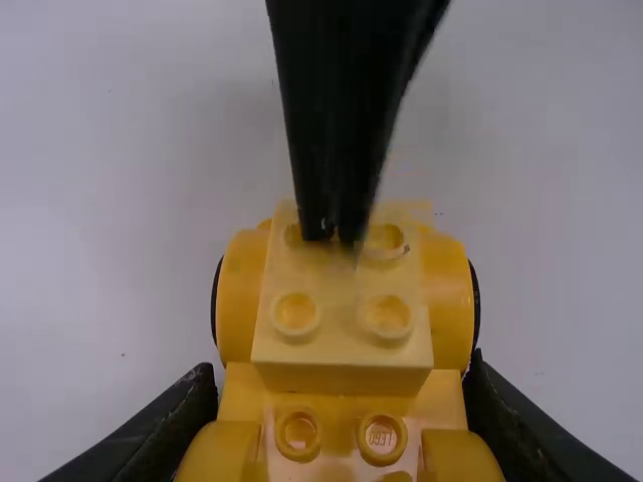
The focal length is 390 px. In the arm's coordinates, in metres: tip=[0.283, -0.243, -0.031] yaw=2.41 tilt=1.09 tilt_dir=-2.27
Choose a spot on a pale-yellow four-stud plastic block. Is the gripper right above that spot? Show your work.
Pale-yellow four-stud plastic block: pixel (342, 345)
Spot straight below the gripper: (332, 387)
Offset right in the picture ≈ 0.005 m
Offset up in the picture ≈ -0.002 m
Picture right, in the arm's axes = (cos(yaw), sin(yaw)) = (cos(2.41), sin(2.41)) = (-0.744, 0.668)
Picture up, in the arm's axes = (-sin(yaw), cos(yaw)) = (-0.668, -0.744)
Move = offset right * picture right + offset up * picture up = 0.005 * (-0.744, 0.668) + (-0.002) * (-0.668, -0.744) = (-0.002, 0.005) m
Goal = tip + move = (0.283, -0.243) + (-0.002, 0.005) = (0.281, -0.238) m
Length of the move = sqrt((-0.002)^2 + 0.005^2) = 0.005 m
Lined up (within 0.02 m)? 0.005 < 0.02, so yes
